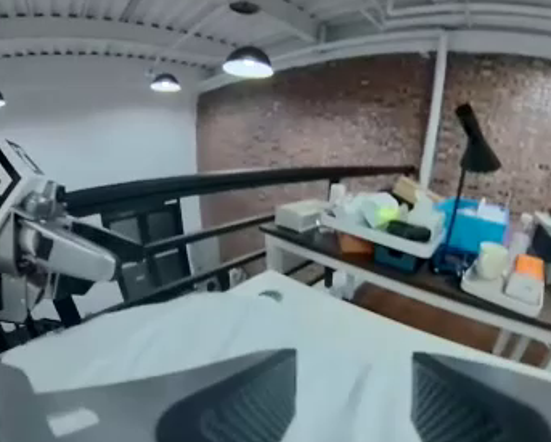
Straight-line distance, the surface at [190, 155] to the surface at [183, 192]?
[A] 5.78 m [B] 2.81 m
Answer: A
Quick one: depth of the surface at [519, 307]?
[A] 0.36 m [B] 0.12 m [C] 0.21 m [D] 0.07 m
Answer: A
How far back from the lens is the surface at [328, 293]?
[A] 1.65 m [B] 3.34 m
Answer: A
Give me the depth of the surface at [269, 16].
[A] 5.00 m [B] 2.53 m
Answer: B
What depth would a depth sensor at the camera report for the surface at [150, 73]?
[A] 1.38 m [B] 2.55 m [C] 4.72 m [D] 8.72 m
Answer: C
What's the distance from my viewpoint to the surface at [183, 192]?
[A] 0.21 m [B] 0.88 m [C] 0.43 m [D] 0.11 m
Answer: B
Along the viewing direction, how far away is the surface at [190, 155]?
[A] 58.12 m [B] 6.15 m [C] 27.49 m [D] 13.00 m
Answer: B
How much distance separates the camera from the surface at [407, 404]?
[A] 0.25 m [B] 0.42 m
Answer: A
